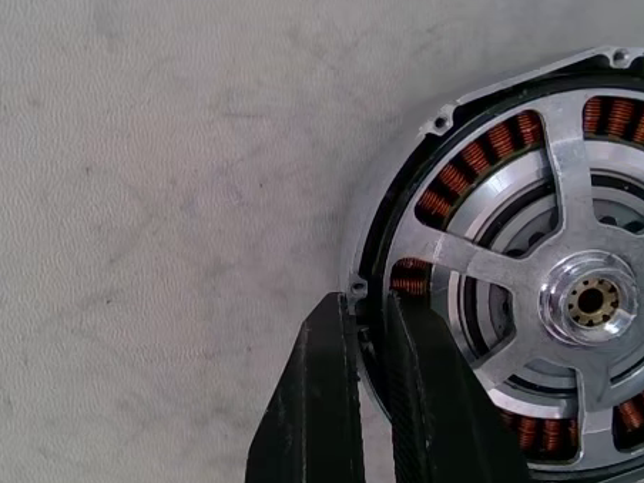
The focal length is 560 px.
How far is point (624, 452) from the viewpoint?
10.5cm

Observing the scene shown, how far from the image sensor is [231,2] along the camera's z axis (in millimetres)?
113

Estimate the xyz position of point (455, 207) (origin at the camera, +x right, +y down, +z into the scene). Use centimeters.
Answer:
(2.5, -0.6, 10.5)

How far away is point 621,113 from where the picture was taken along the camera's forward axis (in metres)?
0.098

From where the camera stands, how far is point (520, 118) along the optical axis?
0.097 meters

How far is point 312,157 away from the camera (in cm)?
12.0

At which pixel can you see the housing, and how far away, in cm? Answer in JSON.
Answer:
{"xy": [403, 174], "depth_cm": 10.8}

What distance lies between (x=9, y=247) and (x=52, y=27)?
0.147 feet

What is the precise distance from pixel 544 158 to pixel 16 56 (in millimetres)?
102

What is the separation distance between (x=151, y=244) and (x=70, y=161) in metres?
0.023

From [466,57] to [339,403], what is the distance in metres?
0.085

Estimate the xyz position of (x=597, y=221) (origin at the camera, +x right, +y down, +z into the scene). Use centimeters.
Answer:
(4.9, -0.4, 10.1)

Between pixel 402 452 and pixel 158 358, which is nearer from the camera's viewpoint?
pixel 402 452

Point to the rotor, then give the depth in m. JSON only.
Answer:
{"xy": [589, 301], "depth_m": 0.104}

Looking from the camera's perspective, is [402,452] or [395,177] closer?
[402,452]

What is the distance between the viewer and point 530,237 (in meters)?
0.107

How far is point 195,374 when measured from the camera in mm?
123

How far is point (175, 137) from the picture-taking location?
0.377ft
